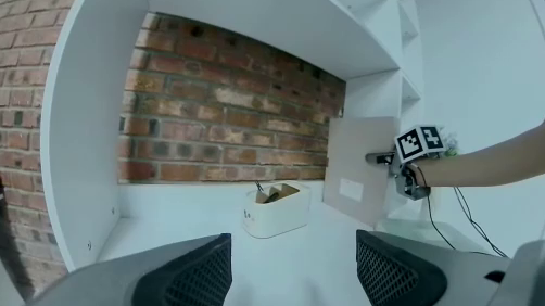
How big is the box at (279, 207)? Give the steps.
Real span ≈ 16.7 cm
Opposite edges: (243, 220), (309, 198)
Span in the image = sqrt((309 - 243)^2 + (220 - 198)^2) = 70 px
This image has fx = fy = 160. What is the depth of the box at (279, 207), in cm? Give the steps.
Depth = focal length * real span / span in the image = 160 * 16.7 / 70 = 38.2 cm
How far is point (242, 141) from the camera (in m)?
0.51
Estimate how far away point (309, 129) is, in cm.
65.0
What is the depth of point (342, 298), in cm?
20.1
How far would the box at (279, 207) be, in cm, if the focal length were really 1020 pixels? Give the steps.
Depth = focal length * real span / span in the image = 1020 * 16.7 / 70 = 243.3 cm
